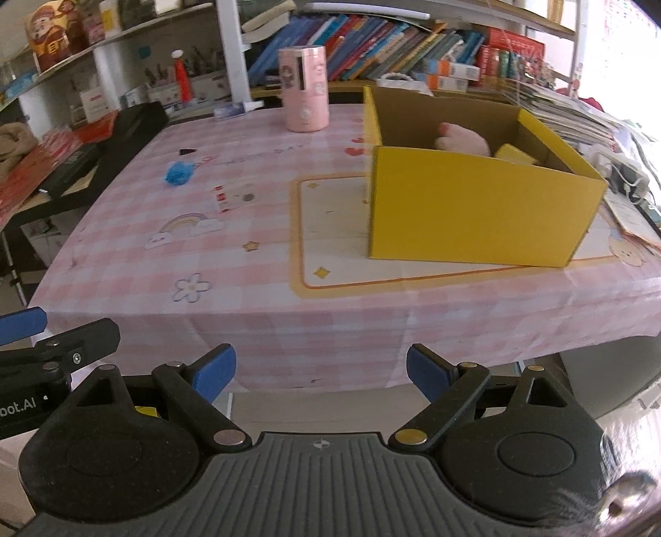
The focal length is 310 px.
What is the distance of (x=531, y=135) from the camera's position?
316 mm

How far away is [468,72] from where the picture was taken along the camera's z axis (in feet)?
1.995

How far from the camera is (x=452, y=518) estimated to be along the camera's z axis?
3.5 centimetres

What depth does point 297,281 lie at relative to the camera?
286mm

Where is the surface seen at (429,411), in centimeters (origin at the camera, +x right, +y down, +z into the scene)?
(2.7, 3.3, 6.8)

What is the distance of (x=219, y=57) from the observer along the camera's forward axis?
0.717 metres

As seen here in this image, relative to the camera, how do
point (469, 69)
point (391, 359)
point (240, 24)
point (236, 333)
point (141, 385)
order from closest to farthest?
point (141, 385) → point (236, 333) → point (391, 359) → point (240, 24) → point (469, 69)

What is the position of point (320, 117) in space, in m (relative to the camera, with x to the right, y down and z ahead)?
(0.002, -0.292, 0.520)

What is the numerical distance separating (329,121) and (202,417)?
0.592 metres

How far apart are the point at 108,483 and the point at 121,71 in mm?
1083

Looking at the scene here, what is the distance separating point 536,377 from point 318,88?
546 mm

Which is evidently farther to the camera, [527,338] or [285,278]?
[527,338]

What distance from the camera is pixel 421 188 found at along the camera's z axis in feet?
0.767

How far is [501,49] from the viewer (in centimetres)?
59.5

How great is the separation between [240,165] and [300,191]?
136mm

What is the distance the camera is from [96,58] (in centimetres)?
53.0

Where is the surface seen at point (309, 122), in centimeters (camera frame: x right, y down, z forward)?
(-1.8, -27.9, 51.7)

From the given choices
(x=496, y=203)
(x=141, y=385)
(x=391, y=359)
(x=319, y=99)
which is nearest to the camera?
(x=141, y=385)

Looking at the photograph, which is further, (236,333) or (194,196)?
(194,196)

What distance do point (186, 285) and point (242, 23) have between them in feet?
2.213

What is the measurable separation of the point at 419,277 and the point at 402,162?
0.112 meters

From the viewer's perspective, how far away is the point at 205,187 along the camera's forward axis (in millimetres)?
418

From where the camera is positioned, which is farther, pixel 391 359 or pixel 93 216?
pixel 93 216
